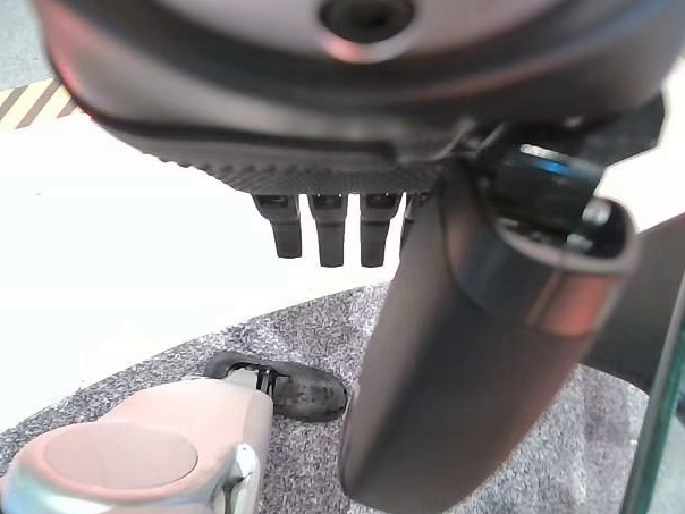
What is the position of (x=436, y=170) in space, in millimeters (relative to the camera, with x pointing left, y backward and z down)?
(-18, -65, -16)

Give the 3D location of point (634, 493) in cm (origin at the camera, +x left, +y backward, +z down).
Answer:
(-13.0, -13.8, 10.5)

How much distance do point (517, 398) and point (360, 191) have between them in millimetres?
57

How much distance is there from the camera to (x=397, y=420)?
0.066 m

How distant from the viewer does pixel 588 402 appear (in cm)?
48.9

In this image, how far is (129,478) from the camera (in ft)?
0.506

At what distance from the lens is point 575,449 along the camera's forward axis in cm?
46.5

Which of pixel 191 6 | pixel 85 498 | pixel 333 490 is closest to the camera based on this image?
pixel 191 6

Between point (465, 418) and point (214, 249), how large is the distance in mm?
488

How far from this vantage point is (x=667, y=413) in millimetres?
146

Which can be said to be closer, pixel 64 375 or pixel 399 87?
pixel 399 87

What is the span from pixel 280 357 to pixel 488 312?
0.447 meters

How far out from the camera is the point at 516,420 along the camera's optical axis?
60mm

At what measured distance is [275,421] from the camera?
43.7 centimetres

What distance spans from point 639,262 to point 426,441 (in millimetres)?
365

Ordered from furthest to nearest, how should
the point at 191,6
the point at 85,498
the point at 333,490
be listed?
the point at 333,490 → the point at 85,498 → the point at 191,6

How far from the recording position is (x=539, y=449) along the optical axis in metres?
0.460

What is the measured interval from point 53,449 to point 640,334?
42.4cm

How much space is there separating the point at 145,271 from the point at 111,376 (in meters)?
0.140

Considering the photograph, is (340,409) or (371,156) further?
(340,409)

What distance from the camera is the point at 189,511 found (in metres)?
0.156

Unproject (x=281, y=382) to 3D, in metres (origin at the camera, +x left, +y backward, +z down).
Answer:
(0.075, -0.419, 0.157)

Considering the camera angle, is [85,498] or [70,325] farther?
[70,325]
